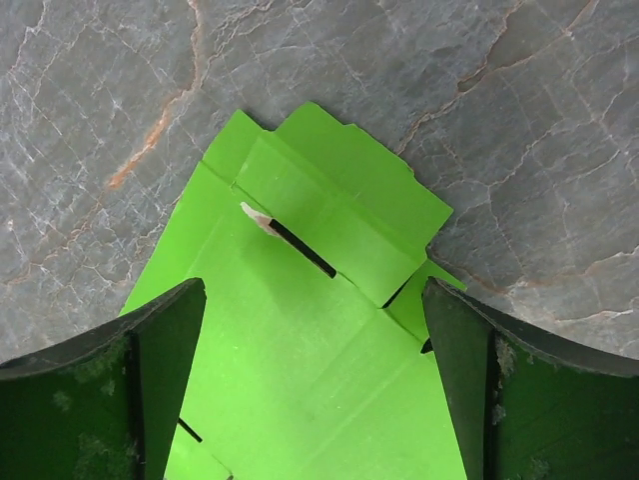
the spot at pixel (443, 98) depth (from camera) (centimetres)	14
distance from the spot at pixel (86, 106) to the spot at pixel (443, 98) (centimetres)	17
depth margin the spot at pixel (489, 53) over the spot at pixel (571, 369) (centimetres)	7
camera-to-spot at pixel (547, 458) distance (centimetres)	7
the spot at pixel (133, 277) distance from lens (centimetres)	21
